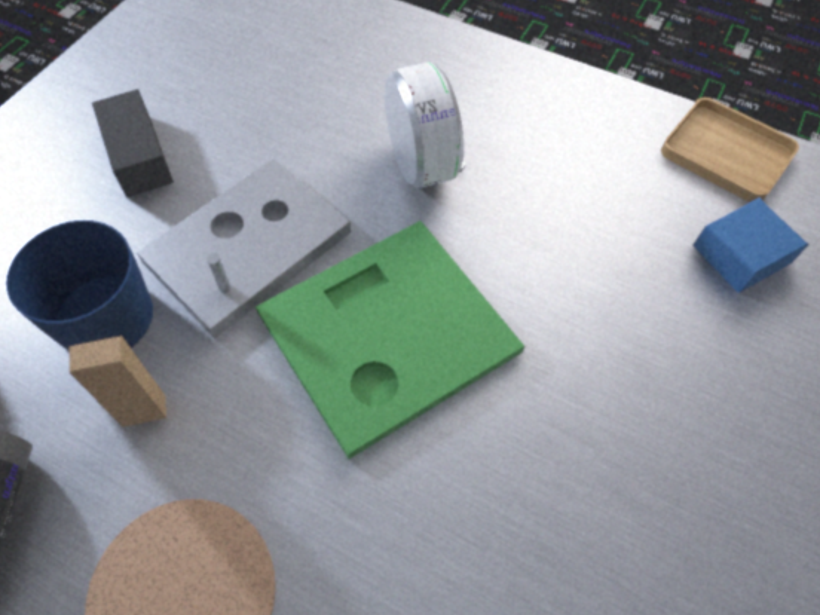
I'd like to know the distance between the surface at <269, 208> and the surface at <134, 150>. 10.8 cm
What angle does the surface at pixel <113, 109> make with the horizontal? 0°
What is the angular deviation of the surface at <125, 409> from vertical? 0°
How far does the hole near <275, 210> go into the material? 1.0 cm
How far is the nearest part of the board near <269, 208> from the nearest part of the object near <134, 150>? 4.5 cm
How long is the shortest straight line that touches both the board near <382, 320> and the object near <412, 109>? 2.4 cm
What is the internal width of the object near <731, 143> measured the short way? 6.7 cm
